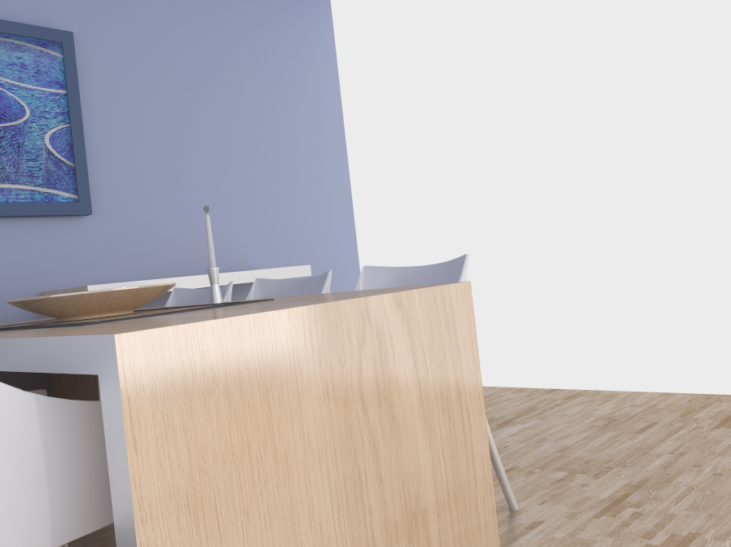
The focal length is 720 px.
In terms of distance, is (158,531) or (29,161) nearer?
(158,531)

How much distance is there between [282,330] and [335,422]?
0.24m

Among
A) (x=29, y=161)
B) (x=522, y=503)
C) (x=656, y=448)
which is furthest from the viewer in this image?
(x=29, y=161)

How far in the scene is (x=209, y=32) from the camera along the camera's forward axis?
13.8 feet

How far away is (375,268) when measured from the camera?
246 cm

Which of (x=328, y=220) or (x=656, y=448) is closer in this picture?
(x=656, y=448)

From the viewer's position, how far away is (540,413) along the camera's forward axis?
11.4 feet

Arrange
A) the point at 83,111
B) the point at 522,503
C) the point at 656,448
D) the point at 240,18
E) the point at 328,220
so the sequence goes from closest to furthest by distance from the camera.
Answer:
the point at 522,503 → the point at 656,448 → the point at 83,111 → the point at 240,18 → the point at 328,220

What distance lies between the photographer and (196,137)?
13.5 feet

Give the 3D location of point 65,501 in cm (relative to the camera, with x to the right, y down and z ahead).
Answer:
(-51, 39, 124)

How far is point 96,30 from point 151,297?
6.95ft

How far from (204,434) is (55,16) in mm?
3020

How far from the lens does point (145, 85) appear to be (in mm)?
3886

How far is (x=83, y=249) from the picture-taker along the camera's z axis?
140 inches

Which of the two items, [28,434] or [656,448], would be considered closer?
[28,434]

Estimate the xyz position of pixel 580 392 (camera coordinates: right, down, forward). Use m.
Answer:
(1.15, 0.64, 3.86)

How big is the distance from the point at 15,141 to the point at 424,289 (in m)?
2.42

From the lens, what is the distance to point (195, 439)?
4.12 feet

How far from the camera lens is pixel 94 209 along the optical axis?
11.9 feet

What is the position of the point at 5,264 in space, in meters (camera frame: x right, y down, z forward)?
(-1.64, -0.04, 3.29)

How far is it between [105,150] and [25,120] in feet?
1.42

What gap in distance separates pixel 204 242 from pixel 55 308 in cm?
203

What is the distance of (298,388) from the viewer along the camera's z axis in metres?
1.43
